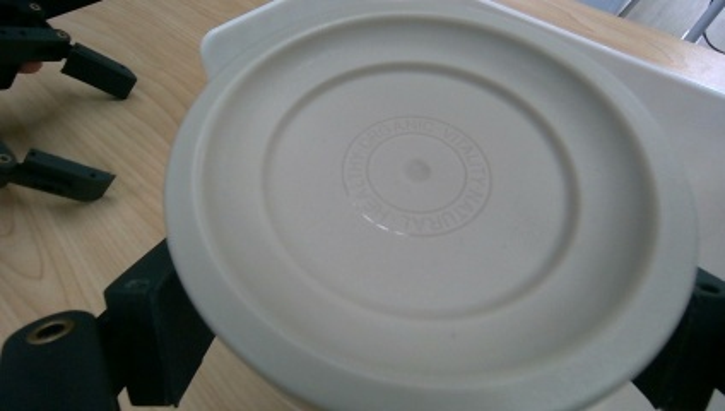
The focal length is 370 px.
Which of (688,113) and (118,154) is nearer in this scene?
(688,113)

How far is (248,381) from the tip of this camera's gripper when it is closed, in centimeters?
10.9

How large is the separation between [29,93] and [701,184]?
429 millimetres

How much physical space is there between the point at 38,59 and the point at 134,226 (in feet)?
0.418

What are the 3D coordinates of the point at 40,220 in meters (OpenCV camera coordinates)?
(-0.187, 0.009, 0.215)

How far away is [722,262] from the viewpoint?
172 millimetres

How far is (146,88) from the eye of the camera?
289mm

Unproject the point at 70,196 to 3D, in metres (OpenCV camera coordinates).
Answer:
(-0.165, -0.005, 0.209)

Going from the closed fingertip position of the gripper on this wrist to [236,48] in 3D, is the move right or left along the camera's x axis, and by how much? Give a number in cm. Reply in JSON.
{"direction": "left", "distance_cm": 6.8}

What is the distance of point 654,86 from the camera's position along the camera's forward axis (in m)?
0.162

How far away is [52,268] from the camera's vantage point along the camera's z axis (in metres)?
0.198

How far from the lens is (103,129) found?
10.26 inches

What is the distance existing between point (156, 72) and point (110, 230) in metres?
0.153

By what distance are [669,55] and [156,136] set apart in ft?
1.423

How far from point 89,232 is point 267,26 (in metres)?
0.153

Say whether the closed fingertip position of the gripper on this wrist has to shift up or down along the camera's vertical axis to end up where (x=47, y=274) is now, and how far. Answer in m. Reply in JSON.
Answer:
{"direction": "down", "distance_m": 0.030}

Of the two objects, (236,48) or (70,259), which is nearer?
(236,48)

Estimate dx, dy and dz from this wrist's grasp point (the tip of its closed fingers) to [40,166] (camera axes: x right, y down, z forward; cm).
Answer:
(-17.4, -2.6, 7.7)

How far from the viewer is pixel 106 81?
0.265 meters

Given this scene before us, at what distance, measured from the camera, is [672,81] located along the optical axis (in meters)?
0.157

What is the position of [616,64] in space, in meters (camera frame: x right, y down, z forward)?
(0.115, -0.064, 0.167)

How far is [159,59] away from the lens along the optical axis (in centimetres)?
31.1

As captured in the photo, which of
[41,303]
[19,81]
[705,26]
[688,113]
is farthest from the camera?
[705,26]

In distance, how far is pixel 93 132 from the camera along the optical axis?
259mm

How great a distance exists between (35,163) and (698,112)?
311 millimetres

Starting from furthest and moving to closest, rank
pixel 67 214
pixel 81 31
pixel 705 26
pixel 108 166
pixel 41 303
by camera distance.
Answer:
pixel 705 26 → pixel 81 31 → pixel 108 166 → pixel 67 214 → pixel 41 303
